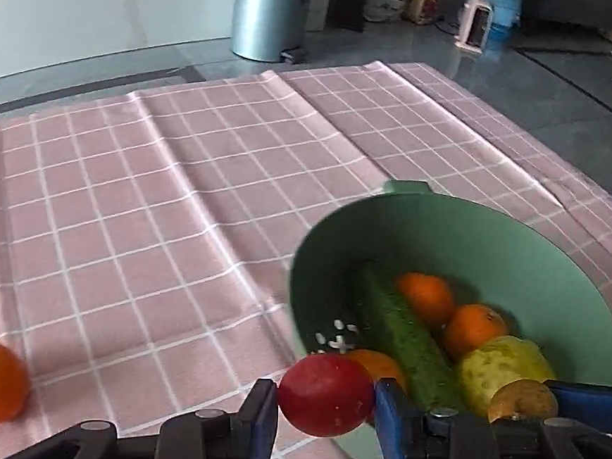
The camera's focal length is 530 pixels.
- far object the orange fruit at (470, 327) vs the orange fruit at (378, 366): the orange fruit at (470, 327)
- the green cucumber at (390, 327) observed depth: 29.5 cm
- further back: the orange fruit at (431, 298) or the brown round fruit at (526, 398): the orange fruit
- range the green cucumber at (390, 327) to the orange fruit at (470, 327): 6.5 cm
